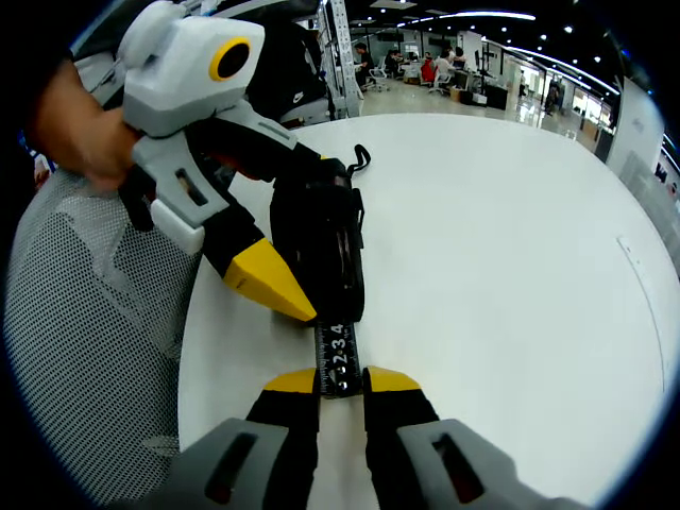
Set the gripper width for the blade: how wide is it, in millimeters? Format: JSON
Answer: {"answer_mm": 21}
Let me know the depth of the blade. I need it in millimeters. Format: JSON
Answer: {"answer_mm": 108}
